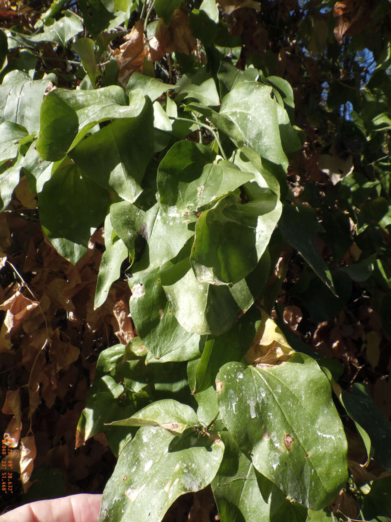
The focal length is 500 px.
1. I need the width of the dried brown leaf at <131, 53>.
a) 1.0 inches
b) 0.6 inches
a
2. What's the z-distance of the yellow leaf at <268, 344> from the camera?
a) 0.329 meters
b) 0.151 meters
a
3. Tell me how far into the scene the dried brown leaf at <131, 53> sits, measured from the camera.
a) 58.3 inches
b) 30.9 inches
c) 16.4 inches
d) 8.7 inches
c
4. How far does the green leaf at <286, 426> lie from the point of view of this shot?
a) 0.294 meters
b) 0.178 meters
a
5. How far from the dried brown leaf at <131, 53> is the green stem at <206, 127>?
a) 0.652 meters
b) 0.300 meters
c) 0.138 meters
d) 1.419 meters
c
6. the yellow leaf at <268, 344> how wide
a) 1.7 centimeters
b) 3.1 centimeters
b
